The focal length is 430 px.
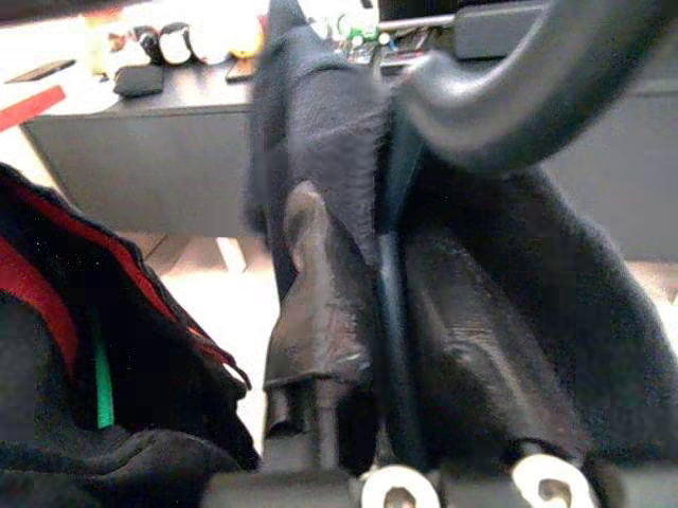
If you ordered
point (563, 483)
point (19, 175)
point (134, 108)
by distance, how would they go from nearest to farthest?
point (563, 483) → point (19, 175) → point (134, 108)

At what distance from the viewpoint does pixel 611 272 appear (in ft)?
0.238

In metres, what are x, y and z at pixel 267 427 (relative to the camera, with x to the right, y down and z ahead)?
(-0.011, 0.026, 0.062)

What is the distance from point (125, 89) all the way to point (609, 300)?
1.076 meters

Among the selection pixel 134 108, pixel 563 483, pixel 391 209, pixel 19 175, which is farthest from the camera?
pixel 134 108

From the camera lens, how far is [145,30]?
1.035m

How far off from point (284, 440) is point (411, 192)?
44 mm

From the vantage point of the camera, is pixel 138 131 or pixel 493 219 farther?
pixel 138 131

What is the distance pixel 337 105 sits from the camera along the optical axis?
0.084 metres

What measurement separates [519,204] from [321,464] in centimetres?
5.3

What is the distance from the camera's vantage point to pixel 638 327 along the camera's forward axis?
70mm

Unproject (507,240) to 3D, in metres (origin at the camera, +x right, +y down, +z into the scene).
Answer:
(0.029, -0.002, 0.074)

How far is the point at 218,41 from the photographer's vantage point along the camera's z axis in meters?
1.046

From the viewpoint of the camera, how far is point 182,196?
3.149 feet

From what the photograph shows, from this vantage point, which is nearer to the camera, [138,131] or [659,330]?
[659,330]

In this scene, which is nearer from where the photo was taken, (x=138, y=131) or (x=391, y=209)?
(x=391, y=209)

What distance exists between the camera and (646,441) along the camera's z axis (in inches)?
2.71

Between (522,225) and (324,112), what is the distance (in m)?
0.044

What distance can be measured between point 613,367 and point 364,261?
4.7cm

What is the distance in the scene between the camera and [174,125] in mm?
851

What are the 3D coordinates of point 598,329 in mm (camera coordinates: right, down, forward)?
(45, 14, 73)

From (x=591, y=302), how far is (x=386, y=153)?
4.4 centimetres

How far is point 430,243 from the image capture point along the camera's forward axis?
0.070 meters
